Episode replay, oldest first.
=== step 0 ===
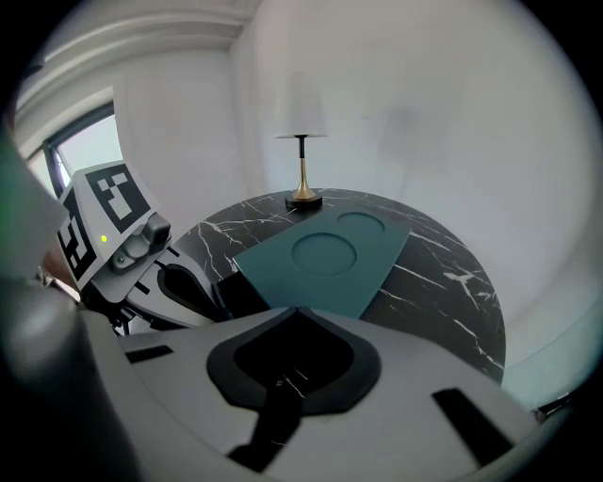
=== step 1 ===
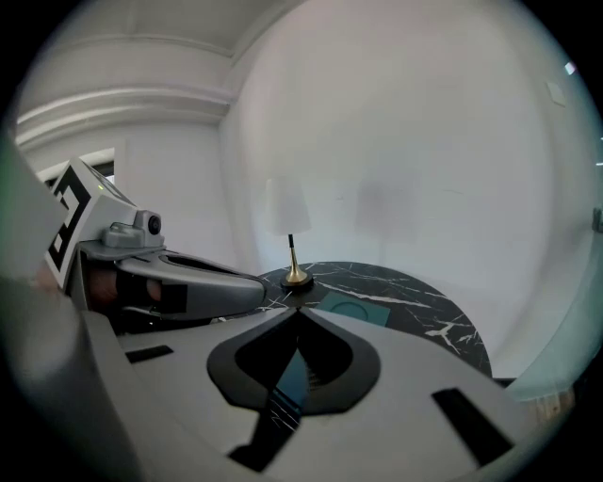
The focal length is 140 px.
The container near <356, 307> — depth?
28.5 centimeters
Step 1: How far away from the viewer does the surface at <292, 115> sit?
62.8 centimeters
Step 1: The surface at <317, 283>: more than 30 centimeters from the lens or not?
yes
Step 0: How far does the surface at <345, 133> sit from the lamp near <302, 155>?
27.1 centimeters
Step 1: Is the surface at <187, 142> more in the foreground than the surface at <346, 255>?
no
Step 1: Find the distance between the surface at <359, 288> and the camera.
44.9 centimeters
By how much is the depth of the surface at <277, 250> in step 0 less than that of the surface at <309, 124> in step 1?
41.2 centimeters
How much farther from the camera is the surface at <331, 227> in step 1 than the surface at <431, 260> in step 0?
44.3 centimeters
